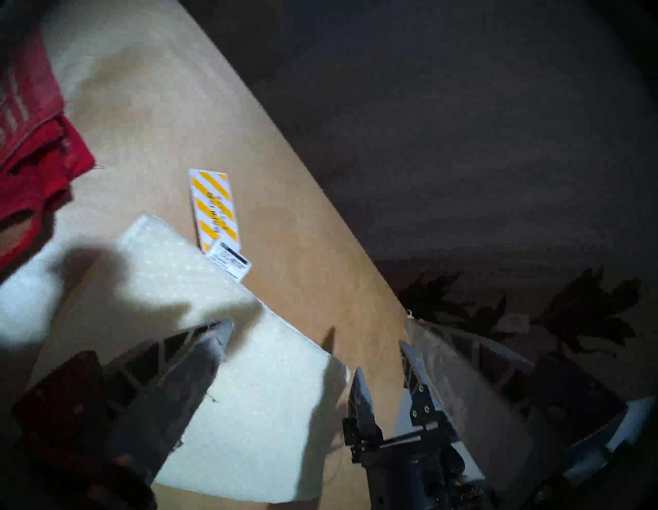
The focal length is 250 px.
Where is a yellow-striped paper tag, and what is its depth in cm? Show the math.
Pixel: (216, 220)
Edge pixels: (194, 214), (234, 207)
Size in pixels = √((234 - 194)² + (214 - 207)²) = 41 px
Physical size ≈ 3.5 cm
Depth = focal length · physical size / size in pixels = 250 · 3.5 / 41 = 21.3 cm
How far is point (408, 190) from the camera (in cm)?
82.7
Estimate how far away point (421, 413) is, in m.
0.212
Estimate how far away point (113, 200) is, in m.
0.149
